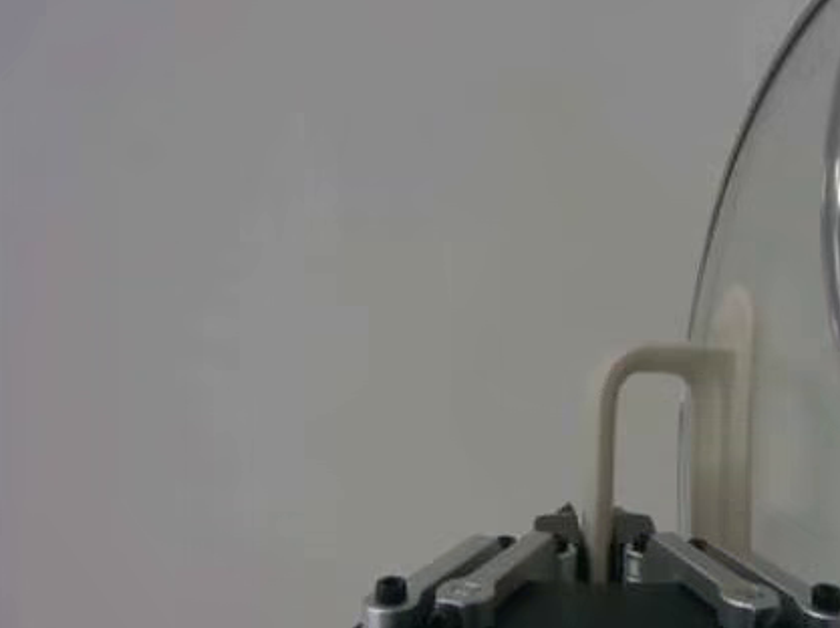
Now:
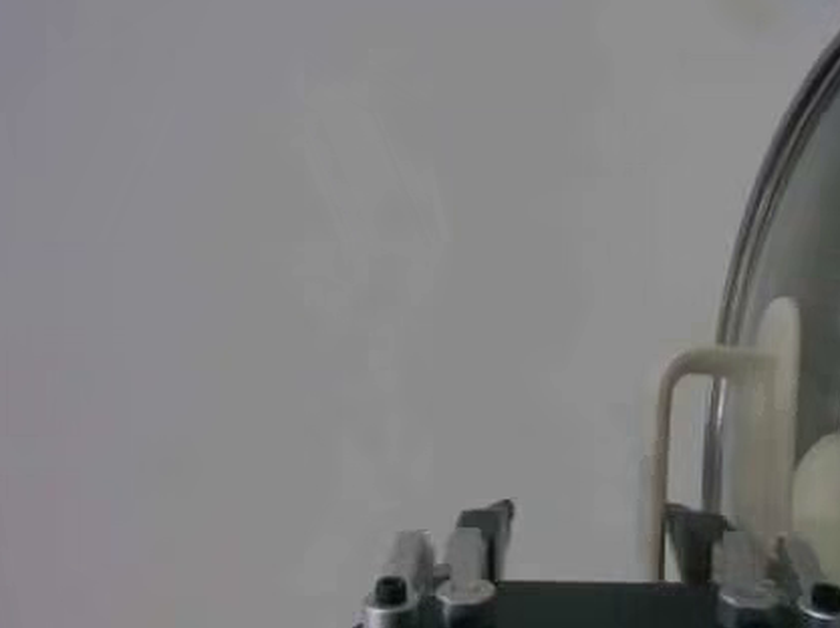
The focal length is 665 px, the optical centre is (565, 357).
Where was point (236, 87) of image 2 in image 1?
out of view
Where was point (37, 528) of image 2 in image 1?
[165, 325]
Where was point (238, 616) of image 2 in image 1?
[348, 411]
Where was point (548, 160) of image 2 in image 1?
out of view
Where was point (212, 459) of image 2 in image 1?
[324, 264]
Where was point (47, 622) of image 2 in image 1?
[174, 412]
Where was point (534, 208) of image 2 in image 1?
[637, 20]
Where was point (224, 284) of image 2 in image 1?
[337, 99]
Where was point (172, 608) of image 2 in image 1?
[286, 402]
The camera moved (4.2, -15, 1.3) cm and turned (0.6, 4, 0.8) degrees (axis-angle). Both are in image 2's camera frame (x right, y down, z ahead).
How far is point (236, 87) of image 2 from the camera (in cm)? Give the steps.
Same point in image 1: out of view, so can't triangulate
Depth by eye ≈ 53.0 cm
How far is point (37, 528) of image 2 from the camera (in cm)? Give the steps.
Same point in image 1: (165, 325)
Lens distortion: small
Without the rotation = (165, 325) rotated by (-0.6, -4, -0.8) degrees = (99, 337)
Disparity in y = 337 − 528 = -191 px
Pixels from centre = 337 − 357 = -20 px
Depth = (focal length × move down − pixels from centre × move ahead) / disparity = (665 × (-15) − (-20) × 1.3) / (-191) = (-9975 − (-26)) / (-191) = -9949 / (-191) = 52.1 cm
